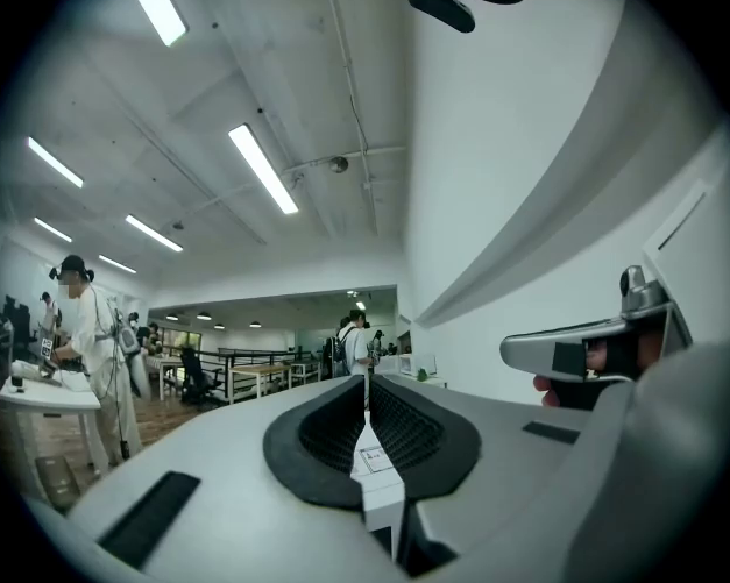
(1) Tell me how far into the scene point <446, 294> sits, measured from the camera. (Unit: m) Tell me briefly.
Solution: The depth is 1.20 m.
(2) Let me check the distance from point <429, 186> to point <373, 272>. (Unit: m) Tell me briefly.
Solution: About 1.89 m apart.
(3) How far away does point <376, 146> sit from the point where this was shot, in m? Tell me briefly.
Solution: 1.56 m from the camera.
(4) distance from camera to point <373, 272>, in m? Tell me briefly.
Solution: 2.93 m or so.
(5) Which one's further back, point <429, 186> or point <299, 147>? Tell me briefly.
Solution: Point <299, 147> sits farther back.
